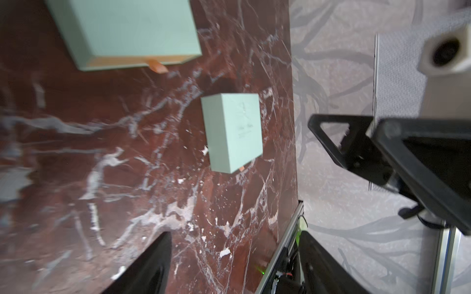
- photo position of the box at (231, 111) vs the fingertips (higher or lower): higher
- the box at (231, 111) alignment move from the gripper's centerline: 0.004 meters to the left; 0.031 meters up
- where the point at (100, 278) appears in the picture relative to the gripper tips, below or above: below
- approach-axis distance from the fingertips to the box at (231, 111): 0.140 meters
